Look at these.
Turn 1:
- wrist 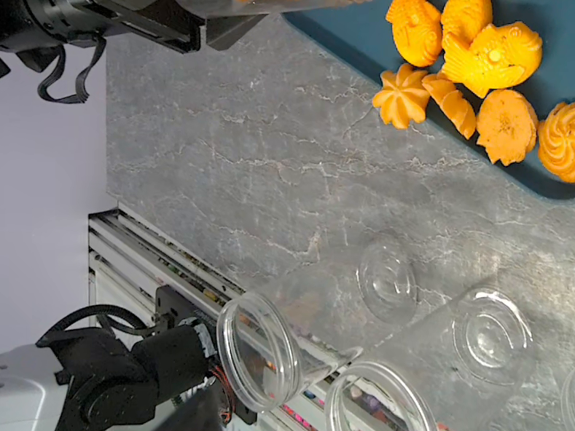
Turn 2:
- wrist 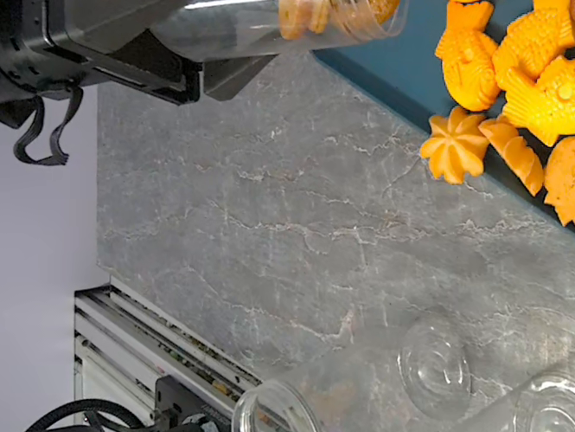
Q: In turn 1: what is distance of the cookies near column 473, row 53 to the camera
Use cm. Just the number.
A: 25.6
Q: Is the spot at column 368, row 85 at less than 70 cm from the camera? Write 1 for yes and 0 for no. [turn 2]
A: 1
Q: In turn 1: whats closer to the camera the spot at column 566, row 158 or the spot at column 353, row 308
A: spot at column 566, row 158
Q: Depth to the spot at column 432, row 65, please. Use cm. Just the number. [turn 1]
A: 30.7
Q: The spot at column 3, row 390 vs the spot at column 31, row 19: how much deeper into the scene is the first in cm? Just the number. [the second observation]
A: 50.3
